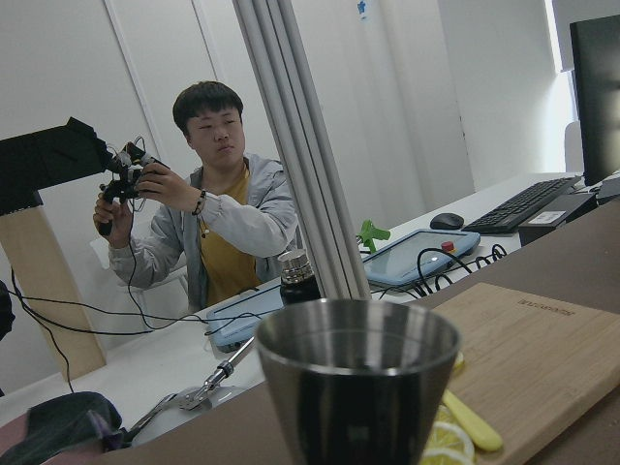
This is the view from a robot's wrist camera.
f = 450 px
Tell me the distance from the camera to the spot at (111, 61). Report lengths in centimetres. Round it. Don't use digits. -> two hundred nineteen centimetres
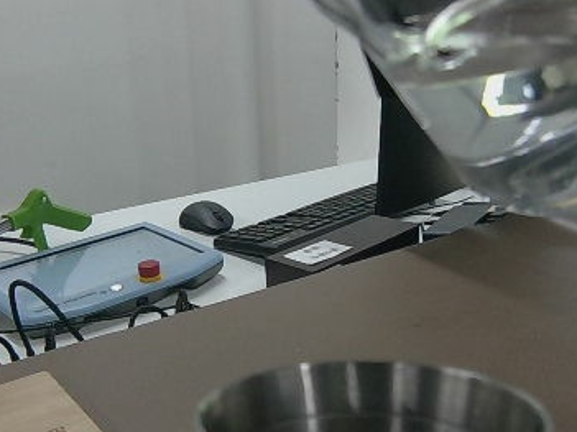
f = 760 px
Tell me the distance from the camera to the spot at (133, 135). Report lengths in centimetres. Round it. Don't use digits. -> two hundred seventy-nine centimetres
